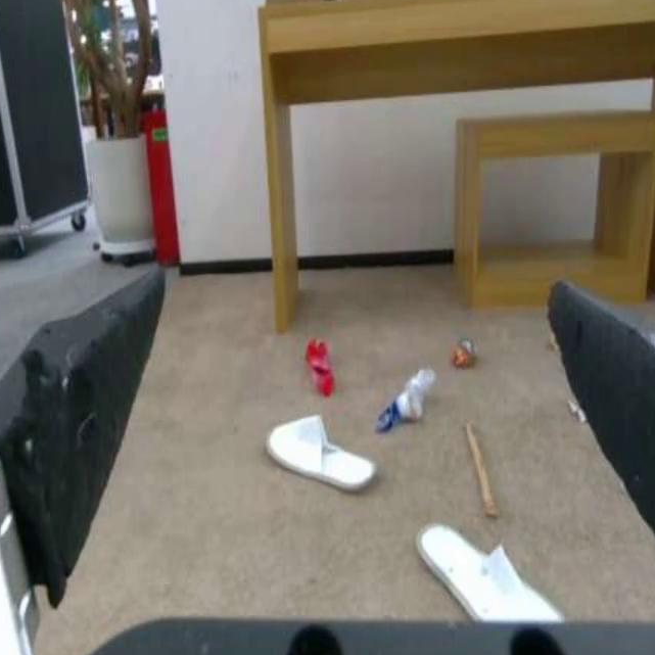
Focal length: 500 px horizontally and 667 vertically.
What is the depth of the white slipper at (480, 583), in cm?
74.6
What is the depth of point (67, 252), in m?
2.88
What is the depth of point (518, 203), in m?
2.16
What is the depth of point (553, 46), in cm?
174.0
